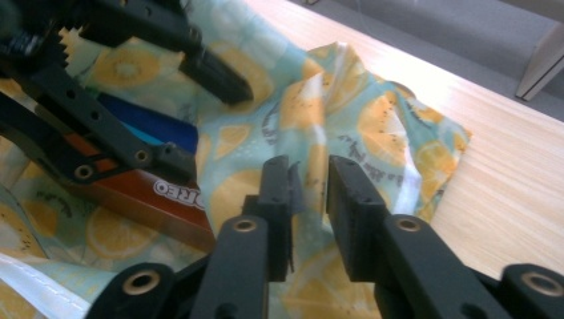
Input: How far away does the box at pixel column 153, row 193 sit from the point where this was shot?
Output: 7 inches
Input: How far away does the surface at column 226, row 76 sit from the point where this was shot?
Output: 6 inches
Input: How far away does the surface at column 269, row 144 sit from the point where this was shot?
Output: 6 inches
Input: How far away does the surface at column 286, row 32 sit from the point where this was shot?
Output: 14 inches
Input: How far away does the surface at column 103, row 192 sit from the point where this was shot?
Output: 7 inches
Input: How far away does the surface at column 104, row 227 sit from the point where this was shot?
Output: 8 inches
